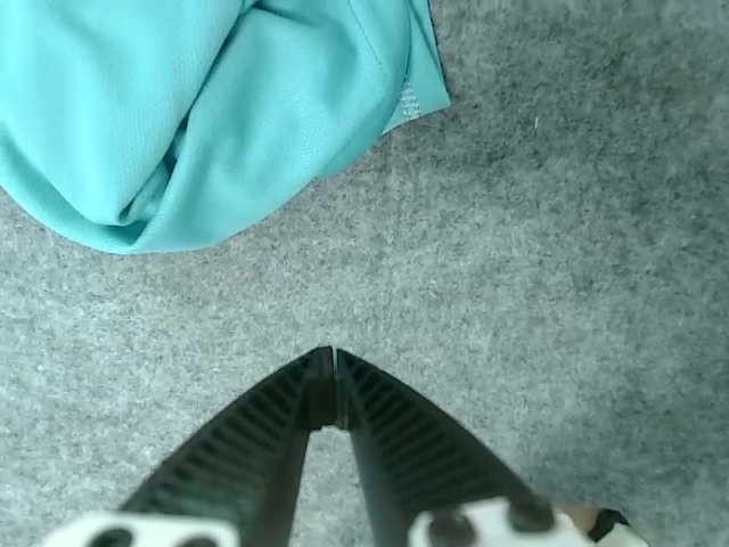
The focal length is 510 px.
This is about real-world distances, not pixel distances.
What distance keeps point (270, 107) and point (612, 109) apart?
127 mm

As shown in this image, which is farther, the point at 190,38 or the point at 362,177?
the point at 362,177

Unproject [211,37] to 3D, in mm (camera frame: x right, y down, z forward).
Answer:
(-45, -71, 154)

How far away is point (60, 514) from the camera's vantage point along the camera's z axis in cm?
26.5

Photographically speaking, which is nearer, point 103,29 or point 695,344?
point 103,29

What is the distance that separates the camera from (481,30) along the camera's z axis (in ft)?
0.627

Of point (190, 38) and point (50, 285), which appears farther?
point (50, 285)

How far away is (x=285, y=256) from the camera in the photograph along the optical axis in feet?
0.723

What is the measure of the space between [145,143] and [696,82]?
0.195 meters

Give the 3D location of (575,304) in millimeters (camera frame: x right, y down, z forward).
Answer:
(89, 13, 216)

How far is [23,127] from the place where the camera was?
0.163 metres

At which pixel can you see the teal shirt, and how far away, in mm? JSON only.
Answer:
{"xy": [170, 103], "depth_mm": 157}

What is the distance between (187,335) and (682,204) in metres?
0.215

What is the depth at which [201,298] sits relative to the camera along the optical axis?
228 mm

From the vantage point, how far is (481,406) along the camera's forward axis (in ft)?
0.755

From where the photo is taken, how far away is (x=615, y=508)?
23.8 cm

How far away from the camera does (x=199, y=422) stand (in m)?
0.246

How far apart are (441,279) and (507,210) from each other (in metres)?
0.039
